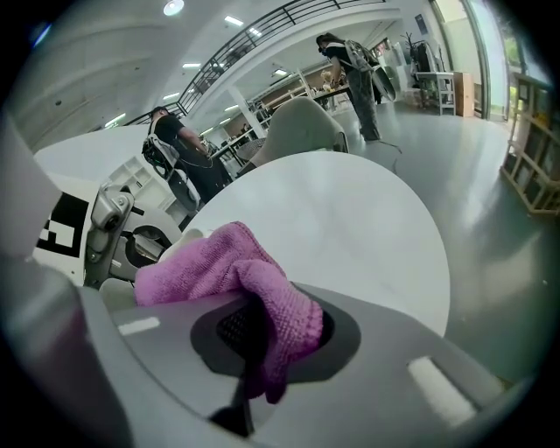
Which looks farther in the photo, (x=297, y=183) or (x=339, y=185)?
(x=297, y=183)

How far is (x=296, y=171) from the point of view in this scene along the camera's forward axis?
10.22 inches

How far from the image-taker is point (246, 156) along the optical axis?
2.900 ft

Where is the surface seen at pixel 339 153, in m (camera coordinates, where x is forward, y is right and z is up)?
(0.227, 0.115, 0.126)

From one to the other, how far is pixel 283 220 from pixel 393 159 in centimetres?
163.6

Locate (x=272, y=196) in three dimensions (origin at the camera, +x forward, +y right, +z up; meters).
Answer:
(0.239, -0.014, 0.041)

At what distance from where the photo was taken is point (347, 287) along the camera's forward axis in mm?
94

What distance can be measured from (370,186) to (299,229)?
0.345ft

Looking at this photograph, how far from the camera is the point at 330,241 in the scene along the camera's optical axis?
0.13 m

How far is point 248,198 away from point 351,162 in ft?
0.70

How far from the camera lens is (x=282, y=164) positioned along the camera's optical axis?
0.32 meters

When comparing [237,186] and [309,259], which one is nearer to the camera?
[309,259]

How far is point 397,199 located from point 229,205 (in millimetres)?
320

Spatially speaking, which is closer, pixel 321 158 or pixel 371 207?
pixel 371 207

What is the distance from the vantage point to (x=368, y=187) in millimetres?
145

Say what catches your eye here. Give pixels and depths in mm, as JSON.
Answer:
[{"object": "pale chair", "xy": [301, 128], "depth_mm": 584}]

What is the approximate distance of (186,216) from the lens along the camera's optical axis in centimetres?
270.4

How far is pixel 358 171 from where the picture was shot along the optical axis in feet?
0.56
